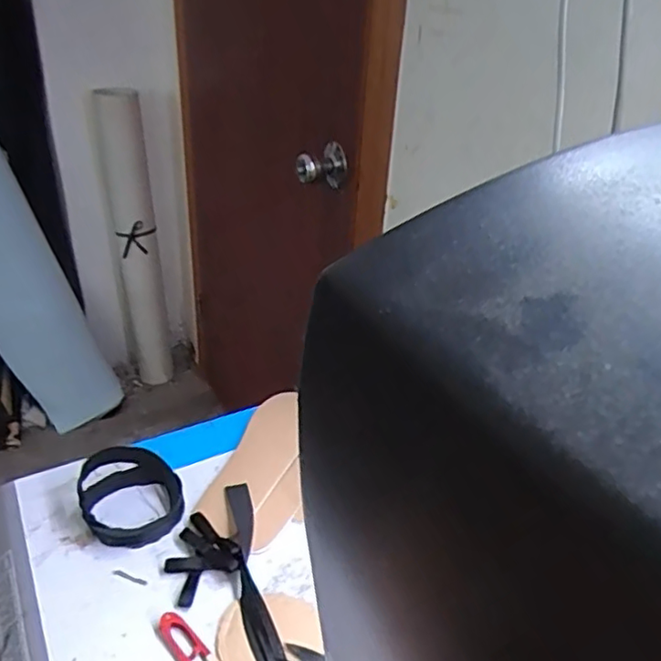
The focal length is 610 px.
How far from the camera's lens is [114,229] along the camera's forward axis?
1644 millimetres

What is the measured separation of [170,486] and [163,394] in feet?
4.128

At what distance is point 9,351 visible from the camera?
6.640 ft

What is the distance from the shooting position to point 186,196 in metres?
1.688

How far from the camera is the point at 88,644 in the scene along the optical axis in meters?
0.466

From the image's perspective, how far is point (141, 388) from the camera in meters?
1.842

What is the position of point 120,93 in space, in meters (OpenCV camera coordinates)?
(-0.524, -0.593, 1.526)

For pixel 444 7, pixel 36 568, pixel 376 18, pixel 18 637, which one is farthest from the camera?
pixel 376 18

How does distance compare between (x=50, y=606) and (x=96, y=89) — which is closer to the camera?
(x=50, y=606)

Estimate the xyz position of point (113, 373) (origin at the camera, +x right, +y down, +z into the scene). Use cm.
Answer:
(-73.3, 14.7, 206.2)

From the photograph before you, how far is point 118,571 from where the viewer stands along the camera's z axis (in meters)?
0.527

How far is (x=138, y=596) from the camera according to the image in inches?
19.93

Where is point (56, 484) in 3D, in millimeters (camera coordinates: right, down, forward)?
(-273, 153, 606)

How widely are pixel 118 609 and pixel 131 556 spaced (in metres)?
0.054

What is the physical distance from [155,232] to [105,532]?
1253 millimetres

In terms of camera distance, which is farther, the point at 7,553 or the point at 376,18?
the point at 376,18

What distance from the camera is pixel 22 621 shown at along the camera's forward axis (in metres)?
0.489

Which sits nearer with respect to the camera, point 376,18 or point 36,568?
point 36,568

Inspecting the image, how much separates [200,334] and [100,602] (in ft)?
4.866

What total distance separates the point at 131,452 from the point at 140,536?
8.5 centimetres

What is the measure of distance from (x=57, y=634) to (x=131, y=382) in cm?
145.4

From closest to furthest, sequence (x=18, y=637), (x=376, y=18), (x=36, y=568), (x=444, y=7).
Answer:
(x=18, y=637), (x=36, y=568), (x=444, y=7), (x=376, y=18)

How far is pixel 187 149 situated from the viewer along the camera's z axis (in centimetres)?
162.4
